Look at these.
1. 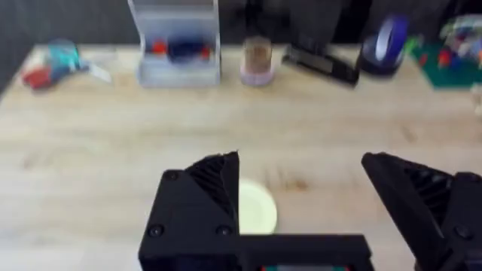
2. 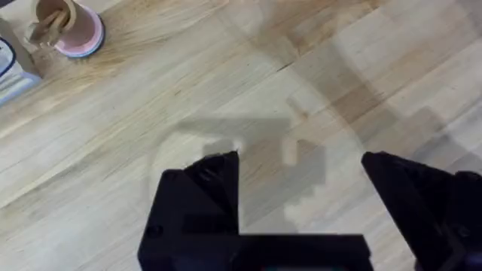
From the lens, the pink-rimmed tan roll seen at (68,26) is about 370 mm away.
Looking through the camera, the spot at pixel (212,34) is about 445 mm away.
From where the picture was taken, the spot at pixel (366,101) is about 449 mm away.
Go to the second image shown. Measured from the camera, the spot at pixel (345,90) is 449 mm away.
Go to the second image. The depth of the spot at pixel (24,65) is 398 mm.
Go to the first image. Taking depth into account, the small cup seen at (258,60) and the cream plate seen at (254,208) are 313 mm apart.
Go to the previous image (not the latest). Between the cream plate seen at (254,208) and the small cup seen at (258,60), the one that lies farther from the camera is the small cup.
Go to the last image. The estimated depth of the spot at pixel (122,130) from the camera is 430 mm.
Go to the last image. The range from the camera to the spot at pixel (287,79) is 446 mm.
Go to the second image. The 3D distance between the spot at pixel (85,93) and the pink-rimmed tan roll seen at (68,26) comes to 101 mm.
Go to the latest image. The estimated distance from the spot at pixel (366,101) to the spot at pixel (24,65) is 526 mm.
